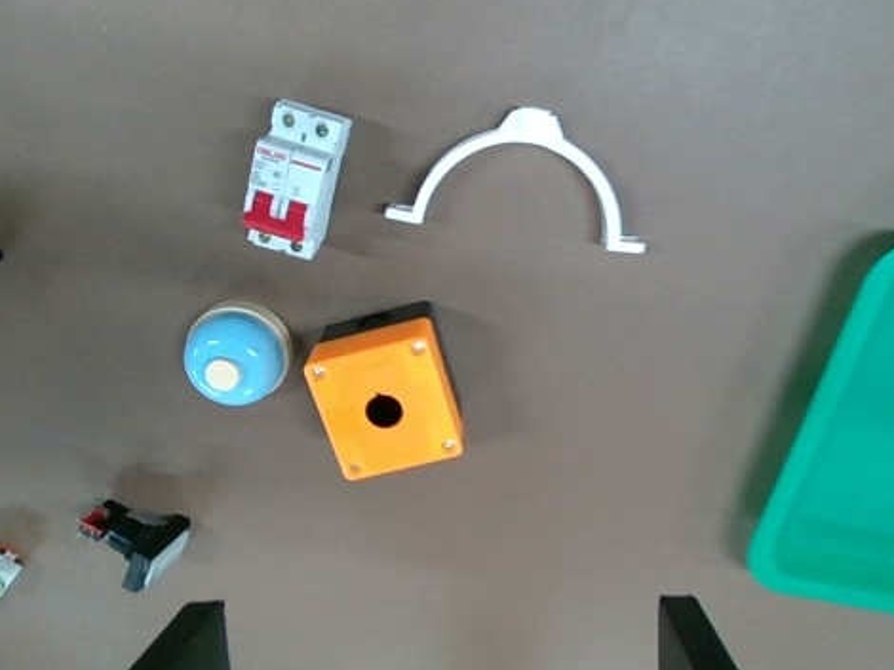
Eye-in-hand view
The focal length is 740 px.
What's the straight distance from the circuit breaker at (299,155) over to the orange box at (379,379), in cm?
~12.7 centimetres
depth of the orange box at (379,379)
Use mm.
~412 millimetres
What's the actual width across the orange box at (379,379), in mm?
~76 millimetres
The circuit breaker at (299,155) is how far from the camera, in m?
~0.365 metres
